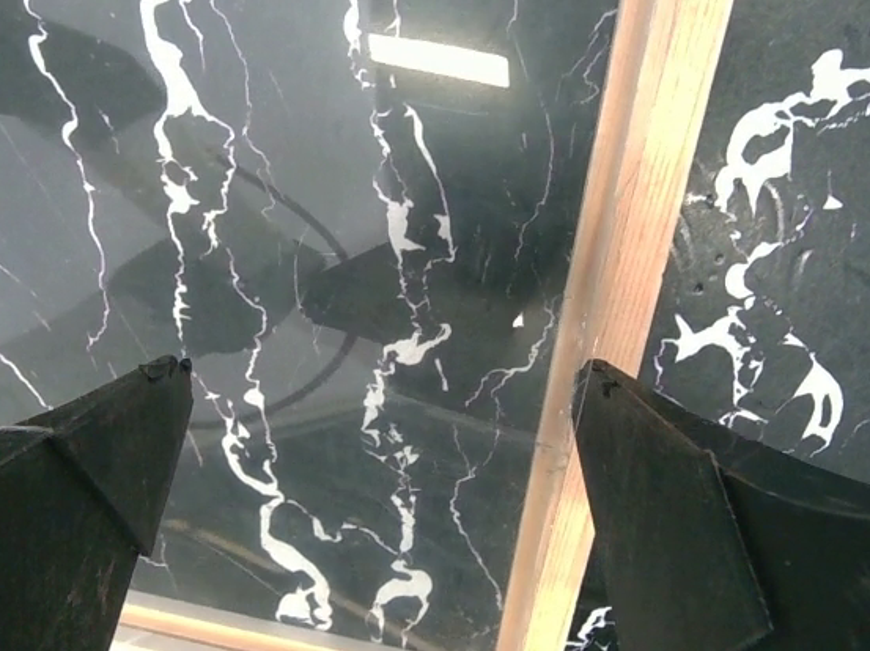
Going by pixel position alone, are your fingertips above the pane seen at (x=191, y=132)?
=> No.
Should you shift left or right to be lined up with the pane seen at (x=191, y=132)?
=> Left.
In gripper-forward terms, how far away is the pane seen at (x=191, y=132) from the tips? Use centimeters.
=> 7.4 cm.
